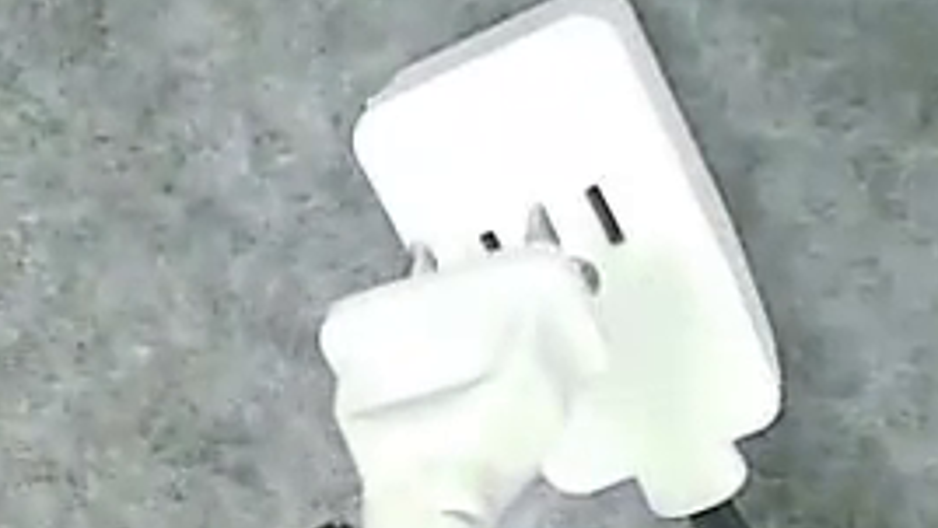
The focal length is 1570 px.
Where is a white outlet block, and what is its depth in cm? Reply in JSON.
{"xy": [554, 113], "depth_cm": 15.5}
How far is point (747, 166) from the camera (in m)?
0.18
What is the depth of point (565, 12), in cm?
15.6
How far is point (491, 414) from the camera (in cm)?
12.2
